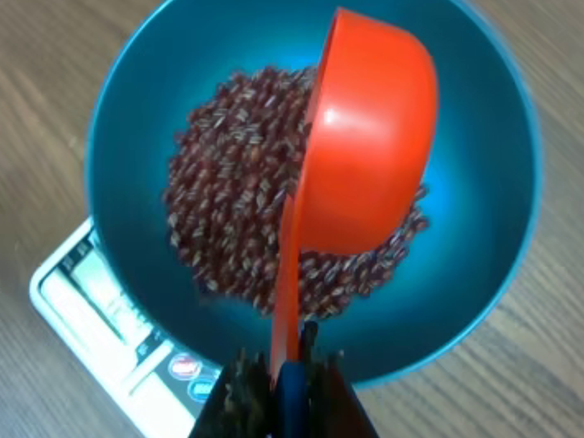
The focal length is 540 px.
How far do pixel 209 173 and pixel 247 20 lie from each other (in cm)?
7.0

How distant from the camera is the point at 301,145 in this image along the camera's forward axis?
24.1 cm

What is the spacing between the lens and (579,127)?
0.977ft

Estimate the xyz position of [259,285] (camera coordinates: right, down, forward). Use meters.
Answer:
(-0.014, 0.029, 0.236)

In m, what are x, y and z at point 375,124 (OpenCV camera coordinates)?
(0.022, -0.024, 0.137)

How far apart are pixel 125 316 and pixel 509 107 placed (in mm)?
205

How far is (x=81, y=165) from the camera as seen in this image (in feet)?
0.992

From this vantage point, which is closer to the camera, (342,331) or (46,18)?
(342,331)

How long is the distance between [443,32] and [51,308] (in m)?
0.232

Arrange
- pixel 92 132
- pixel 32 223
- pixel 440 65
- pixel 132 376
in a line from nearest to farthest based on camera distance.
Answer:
pixel 92 132, pixel 440 65, pixel 132 376, pixel 32 223

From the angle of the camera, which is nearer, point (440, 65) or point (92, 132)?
point (92, 132)

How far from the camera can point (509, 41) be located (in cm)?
30.6

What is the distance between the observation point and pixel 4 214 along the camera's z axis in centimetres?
30.0

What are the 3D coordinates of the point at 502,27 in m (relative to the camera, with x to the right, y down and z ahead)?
(0.124, -0.113, 0.307)

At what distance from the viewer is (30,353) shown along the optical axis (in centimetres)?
29.0

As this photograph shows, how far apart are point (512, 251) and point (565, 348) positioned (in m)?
0.127

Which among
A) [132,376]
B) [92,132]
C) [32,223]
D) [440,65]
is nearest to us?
[92,132]

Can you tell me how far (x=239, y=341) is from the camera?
21.5cm

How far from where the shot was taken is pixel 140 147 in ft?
0.755

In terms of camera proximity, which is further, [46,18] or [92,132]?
[46,18]

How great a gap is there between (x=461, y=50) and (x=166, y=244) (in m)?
0.150

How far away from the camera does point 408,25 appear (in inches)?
8.74

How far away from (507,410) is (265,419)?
0.814 ft
